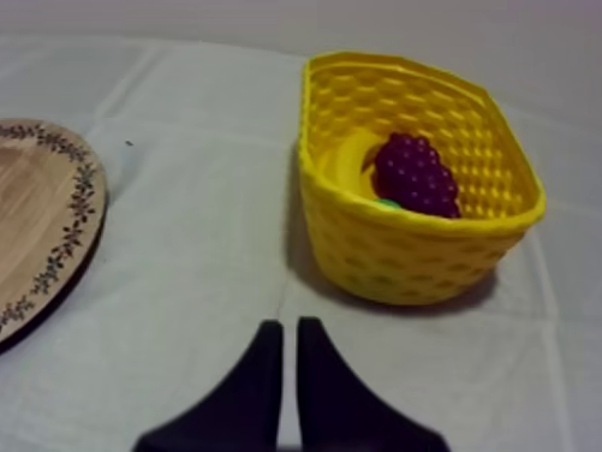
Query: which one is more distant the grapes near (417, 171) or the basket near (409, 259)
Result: grapes
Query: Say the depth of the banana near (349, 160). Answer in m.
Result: 0.423
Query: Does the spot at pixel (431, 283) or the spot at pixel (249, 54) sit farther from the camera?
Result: spot at pixel (249, 54)
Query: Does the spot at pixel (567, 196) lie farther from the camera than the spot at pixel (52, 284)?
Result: Yep.
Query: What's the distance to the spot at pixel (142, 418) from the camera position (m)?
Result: 0.258
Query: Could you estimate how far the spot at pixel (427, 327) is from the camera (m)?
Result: 0.335
